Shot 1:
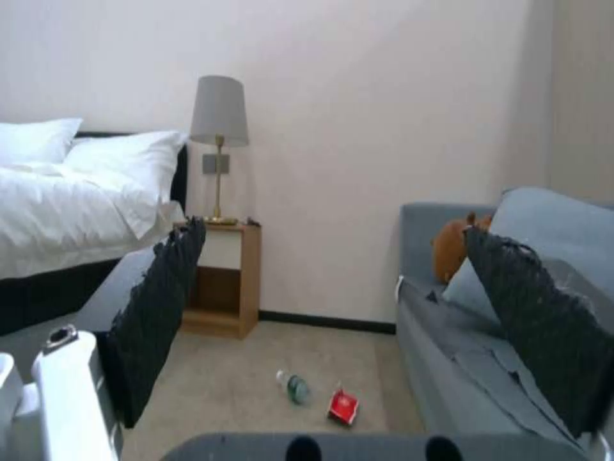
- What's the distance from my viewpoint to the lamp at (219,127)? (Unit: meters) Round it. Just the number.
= 1.6
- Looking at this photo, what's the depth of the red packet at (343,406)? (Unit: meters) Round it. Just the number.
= 1.0
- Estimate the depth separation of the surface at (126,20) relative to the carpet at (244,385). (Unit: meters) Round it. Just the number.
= 0.8
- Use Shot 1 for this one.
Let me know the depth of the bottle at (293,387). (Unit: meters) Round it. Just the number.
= 1.1
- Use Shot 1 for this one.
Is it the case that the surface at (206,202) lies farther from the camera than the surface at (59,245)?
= yes
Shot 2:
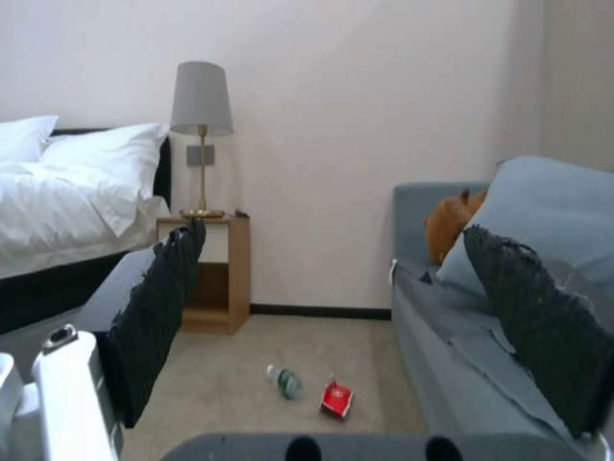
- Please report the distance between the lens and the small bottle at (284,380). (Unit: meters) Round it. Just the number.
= 1.0
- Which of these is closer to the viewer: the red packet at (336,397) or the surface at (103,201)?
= red packet at (336,397)
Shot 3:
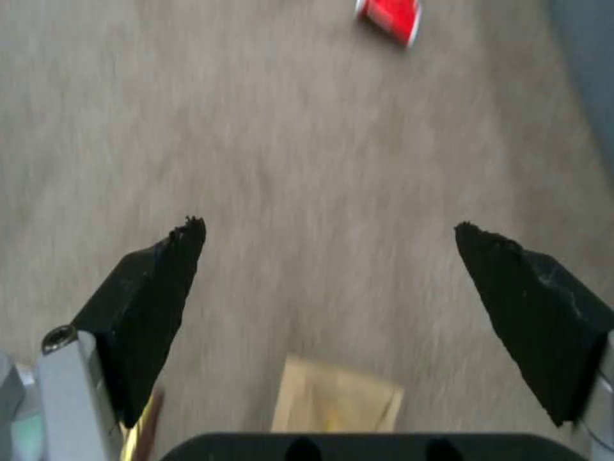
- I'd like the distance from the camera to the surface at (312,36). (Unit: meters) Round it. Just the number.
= 0.4
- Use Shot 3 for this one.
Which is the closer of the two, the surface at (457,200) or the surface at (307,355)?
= surface at (307,355)
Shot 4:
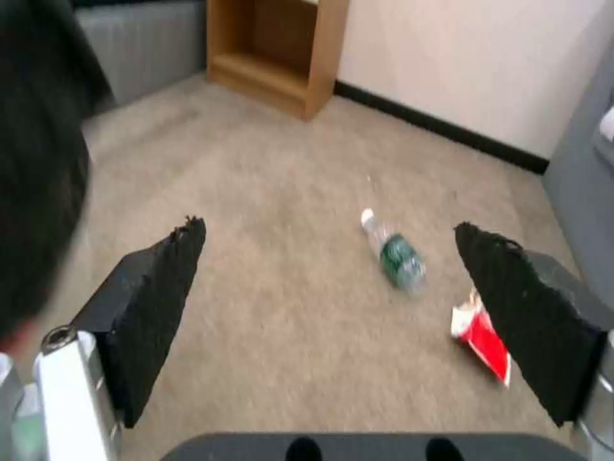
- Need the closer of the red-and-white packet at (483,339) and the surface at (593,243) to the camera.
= red-and-white packet at (483,339)
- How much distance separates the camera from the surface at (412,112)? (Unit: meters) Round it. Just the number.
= 1.2
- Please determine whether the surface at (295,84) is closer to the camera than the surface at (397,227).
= no
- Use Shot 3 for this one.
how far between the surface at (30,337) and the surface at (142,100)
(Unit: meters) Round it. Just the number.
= 0.2
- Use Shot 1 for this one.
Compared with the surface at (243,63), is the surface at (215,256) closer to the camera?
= yes
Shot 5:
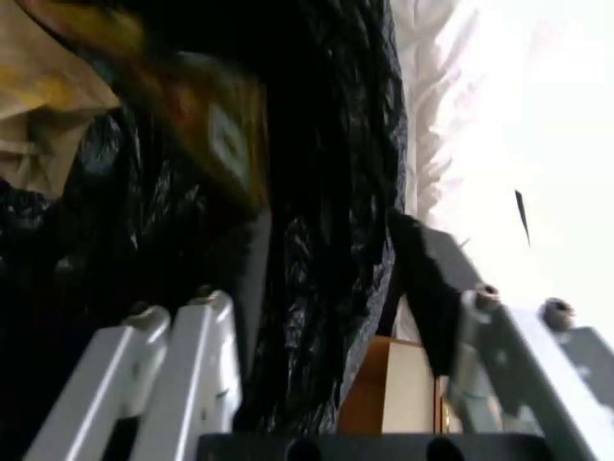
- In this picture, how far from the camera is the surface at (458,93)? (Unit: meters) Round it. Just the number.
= 0.6
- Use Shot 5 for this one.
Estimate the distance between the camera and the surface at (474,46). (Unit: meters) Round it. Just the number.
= 0.5
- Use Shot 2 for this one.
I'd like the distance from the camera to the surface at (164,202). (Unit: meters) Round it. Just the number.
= 1.9
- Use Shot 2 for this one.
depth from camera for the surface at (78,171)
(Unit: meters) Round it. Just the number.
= 1.3
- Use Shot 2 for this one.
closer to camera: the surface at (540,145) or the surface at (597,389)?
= surface at (597,389)
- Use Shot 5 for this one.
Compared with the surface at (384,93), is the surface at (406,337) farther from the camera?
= yes
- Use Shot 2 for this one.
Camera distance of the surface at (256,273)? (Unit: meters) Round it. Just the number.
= 1.9
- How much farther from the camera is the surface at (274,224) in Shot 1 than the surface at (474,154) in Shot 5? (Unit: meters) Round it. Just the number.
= 1.3
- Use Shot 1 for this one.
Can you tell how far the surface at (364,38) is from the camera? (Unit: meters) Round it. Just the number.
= 1.8
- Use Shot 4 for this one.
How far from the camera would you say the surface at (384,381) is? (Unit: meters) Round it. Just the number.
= 0.5
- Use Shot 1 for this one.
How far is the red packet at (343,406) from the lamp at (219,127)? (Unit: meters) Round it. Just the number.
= 1.2
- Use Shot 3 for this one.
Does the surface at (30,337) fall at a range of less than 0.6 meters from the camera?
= yes
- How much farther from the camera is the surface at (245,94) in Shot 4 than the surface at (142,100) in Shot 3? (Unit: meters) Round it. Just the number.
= 0.7
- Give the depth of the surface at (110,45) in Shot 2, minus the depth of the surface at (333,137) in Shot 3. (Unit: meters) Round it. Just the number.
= 1.6
